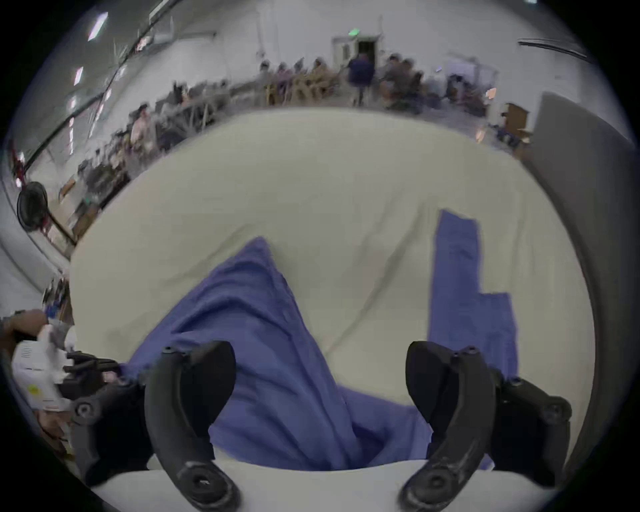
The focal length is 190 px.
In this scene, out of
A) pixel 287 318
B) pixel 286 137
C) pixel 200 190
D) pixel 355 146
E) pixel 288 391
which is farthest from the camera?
pixel 286 137

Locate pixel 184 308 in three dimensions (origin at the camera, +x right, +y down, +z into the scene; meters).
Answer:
(-0.197, 0.077, 0.223)

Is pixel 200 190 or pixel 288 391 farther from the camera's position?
pixel 200 190

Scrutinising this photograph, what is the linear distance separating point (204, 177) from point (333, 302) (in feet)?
1.636

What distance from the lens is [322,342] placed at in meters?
0.195

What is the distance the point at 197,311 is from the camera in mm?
211

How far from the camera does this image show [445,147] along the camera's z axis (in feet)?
1.599

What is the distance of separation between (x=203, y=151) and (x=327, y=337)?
0.808 metres

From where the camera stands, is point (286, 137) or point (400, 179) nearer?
point (400, 179)

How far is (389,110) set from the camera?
2469 mm

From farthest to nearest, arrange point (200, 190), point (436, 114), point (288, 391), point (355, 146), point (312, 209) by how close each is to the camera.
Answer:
point (436, 114) > point (355, 146) > point (200, 190) > point (312, 209) > point (288, 391)

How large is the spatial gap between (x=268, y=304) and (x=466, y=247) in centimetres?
31.4

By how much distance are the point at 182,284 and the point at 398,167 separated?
50.3cm

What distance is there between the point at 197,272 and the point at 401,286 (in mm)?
300

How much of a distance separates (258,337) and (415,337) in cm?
18.2

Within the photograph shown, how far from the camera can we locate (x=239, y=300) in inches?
8.74

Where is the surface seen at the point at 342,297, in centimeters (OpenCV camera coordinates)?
(2.7, 5.1, 22.5)

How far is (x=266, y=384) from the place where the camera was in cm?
16.7

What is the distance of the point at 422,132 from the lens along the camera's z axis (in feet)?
1.854

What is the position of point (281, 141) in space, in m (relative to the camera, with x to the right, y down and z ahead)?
(-0.124, -0.366, 0.528)

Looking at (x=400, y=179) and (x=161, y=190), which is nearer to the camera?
(x=400, y=179)

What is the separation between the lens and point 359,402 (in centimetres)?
15.2

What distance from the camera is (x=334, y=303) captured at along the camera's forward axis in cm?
22.1
